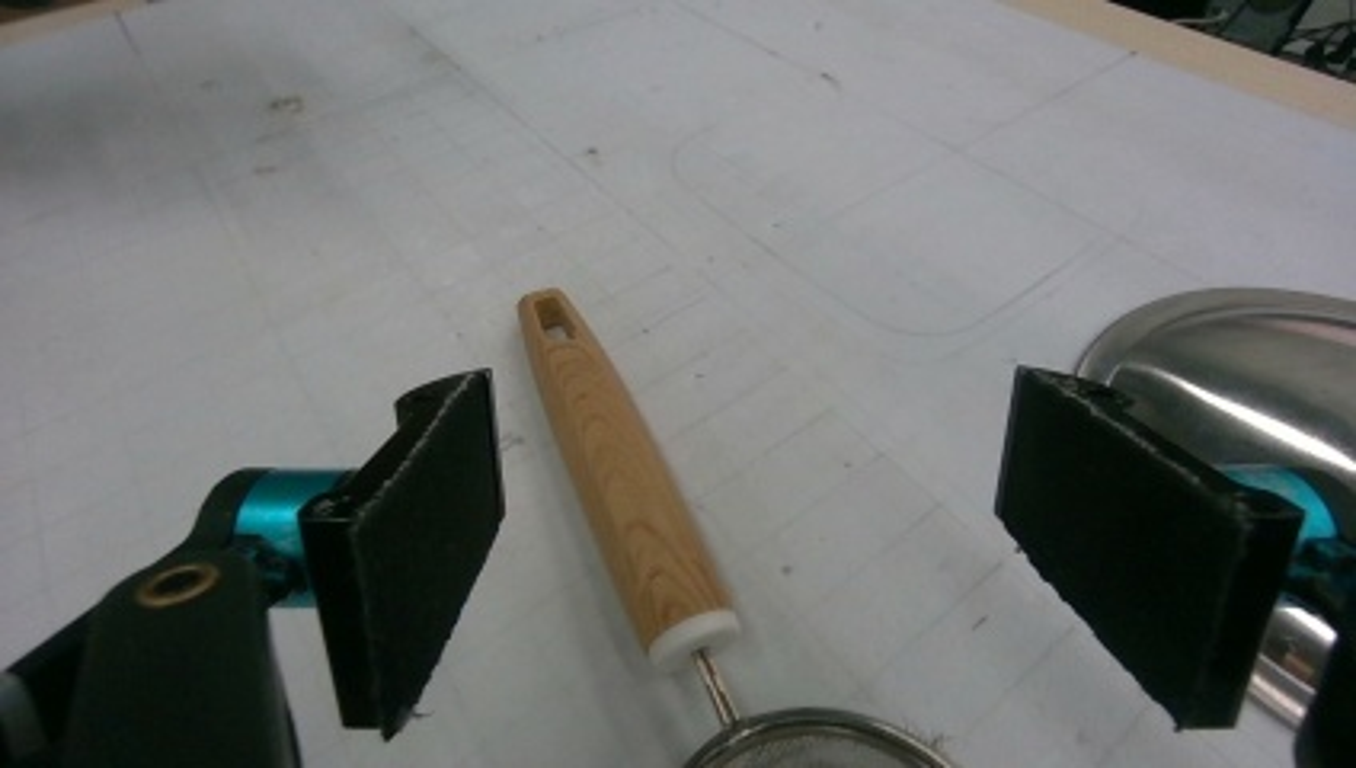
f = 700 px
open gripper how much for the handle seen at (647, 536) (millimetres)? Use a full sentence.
The handle seen at (647, 536) measures 20 millimetres across.

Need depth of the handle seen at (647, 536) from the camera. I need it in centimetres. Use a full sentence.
From where the picture was taken, the handle seen at (647, 536) is about 14.7 centimetres away.

